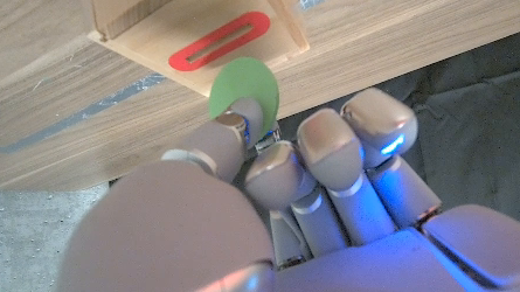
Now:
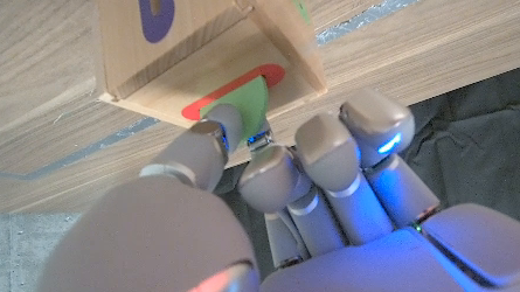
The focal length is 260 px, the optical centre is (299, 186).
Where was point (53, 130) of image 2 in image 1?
[32, 97]
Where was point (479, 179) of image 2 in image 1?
[454, 150]
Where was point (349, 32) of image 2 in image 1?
out of view
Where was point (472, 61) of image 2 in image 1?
[448, 33]
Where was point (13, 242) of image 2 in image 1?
out of view
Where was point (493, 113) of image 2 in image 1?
[469, 87]
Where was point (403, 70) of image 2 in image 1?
[383, 41]
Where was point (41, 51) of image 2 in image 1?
[18, 10]
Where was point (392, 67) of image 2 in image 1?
[371, 37]
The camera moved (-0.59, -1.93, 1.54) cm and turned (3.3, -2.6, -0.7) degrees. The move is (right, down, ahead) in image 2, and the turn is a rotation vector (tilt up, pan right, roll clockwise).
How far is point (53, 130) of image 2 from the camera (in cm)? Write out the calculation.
Match in image 1: (32, 97)
Lens distortion: small, but non-square pixels can throw off triangulation
Estimated depth ≈ 29.0 cm
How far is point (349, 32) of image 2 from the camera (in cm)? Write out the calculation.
Match in image 1: out of view, so can't triangulate
Estimated depth ≈ 25.8 cm
